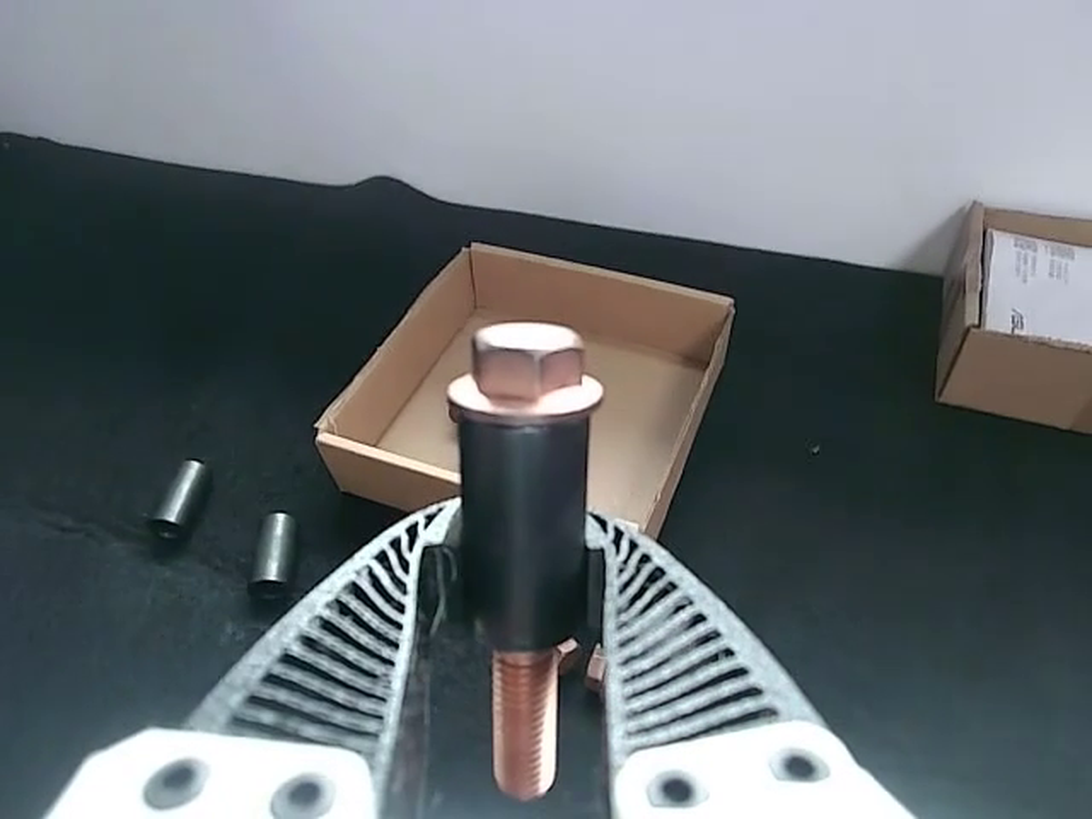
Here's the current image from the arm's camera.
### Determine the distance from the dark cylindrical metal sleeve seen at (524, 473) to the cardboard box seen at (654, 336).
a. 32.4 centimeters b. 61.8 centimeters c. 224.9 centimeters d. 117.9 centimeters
a

